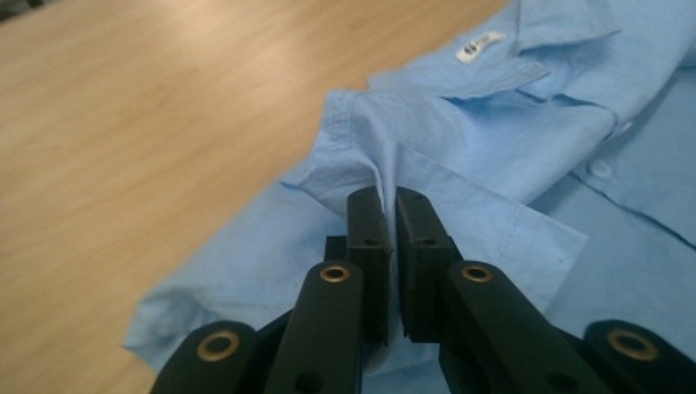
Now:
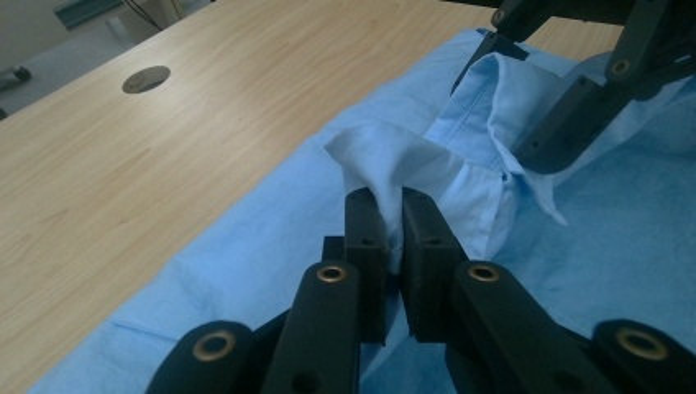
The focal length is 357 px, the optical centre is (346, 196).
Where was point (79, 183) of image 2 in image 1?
[205, 47]
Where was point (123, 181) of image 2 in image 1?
[253, 51]
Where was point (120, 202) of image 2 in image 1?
[253, 70]
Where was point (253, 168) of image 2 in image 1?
[390, 56]
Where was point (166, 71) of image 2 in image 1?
out of view
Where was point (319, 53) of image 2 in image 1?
out of view
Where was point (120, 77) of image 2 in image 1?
out of view
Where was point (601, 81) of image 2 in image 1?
out of view
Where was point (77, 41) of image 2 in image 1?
out of view
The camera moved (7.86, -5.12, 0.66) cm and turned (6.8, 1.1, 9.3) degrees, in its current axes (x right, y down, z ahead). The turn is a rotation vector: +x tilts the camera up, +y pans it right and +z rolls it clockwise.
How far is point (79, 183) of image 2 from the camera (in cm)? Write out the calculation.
Same point in image 1: (205, 47)
Lens distortion: small
With the camera's turn undone = (205, 47) rotated by (-6.8, -1.1, -9.3) degrees = (184, 118)
Shift in x = 184 − 79 = 105 px
Pixels from centre = 184 − 346 = -162 px
Depth = (focal length × move right − pixels from centre × move ahead) / shift = (357 × 7.86 − (-162) × 0.66) / 105 = (2806.02 − (-106.92)) / 105 = 2912.94 / 105 = 27.7 cm
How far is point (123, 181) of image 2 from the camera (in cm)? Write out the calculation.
Same point in image 1: (253, 51)
Lens distortion: small
With the camera's turn undone = (253, 51) rotated by (-6.8, -1.1, -9.3) degrees = (231, 114)
Shift in x = 231 − 123 = 108 px
Pixels from centre = 231 − 346 = -115 px
Depth = (focal length × move right − pixels from centre × move ahead) / shift = (357 × 7.86 − (-115) × 0.66) / 108 = (2806.02 − (-75.9)) / 108 = 2881.92 / 108 = 26.7 cm
